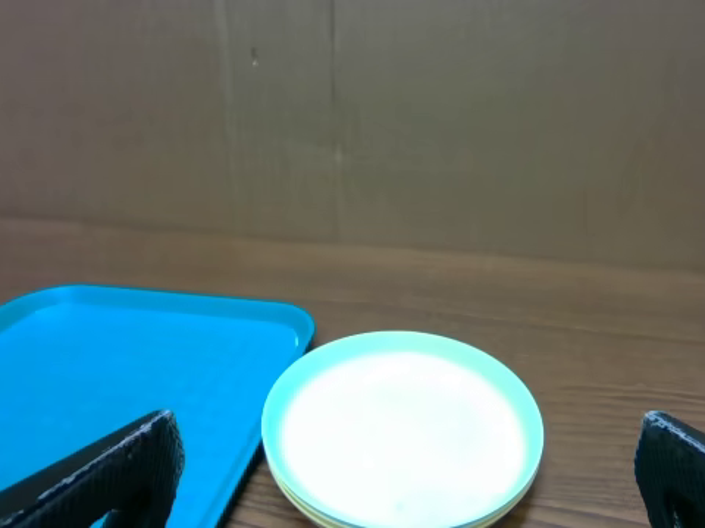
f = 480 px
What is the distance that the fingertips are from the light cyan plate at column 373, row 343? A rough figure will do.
It's 31 cm.
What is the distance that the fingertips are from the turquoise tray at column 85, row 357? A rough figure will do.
It's 41 cm.
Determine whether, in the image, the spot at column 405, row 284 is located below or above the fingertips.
The spot at column 405, row 284 appears above the fingertips in the image.
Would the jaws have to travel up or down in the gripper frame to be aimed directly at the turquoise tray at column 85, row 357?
Go down.
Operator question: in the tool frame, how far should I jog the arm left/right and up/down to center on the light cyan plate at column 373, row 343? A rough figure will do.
Go 3 cm left and 16 cm down.
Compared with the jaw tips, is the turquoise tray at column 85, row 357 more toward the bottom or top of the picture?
The turquoise tray at column 85, row 357 is closer to the top edge than the jaw tips.
